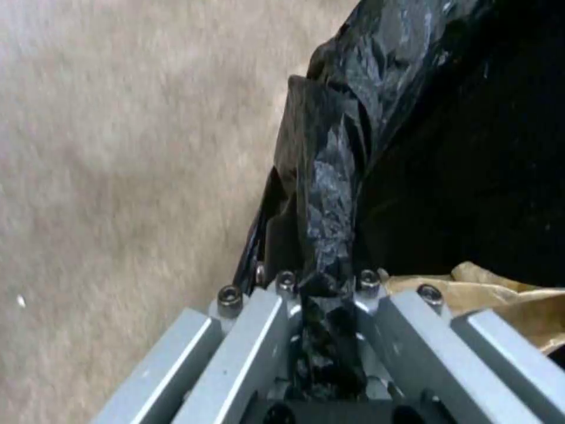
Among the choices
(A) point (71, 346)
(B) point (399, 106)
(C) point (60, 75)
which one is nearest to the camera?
(B) point (399, 106)

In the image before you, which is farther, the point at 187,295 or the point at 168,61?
the point at 168,61

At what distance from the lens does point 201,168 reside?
35.2 cm

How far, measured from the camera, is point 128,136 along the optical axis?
32.6cm

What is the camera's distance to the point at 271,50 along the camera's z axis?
430 millimetres

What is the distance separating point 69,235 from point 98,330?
3.06 inches

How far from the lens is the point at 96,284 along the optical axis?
28.5 centimetres

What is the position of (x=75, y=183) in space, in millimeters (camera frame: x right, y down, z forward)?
(-217, -22, 296)

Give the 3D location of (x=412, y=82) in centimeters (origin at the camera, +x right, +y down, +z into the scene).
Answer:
(6.0, -4.5, 13.2)

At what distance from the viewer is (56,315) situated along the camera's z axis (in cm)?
26.8

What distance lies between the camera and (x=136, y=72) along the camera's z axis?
34.4cm

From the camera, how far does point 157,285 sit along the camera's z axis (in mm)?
306

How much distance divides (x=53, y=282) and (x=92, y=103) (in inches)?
5.89

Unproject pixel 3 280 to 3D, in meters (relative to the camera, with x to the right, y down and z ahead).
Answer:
(-0.255, 0.047, 0.258)

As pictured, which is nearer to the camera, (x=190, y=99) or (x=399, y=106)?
(x=399, y=106)

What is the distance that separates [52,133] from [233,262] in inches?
8.52

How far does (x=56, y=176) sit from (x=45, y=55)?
10.7 cm

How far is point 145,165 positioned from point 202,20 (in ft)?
0.585

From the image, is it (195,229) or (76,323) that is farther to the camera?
(195,229)

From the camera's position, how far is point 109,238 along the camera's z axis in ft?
0.979

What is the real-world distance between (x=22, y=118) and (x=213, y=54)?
0.716 ft

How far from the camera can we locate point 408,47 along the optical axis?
0.129 m

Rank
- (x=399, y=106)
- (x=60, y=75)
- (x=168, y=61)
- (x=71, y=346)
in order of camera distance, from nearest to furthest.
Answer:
(x=399, y=106)
(x=71, y=346)
(x=60, y=75)
(x=168, y=61)
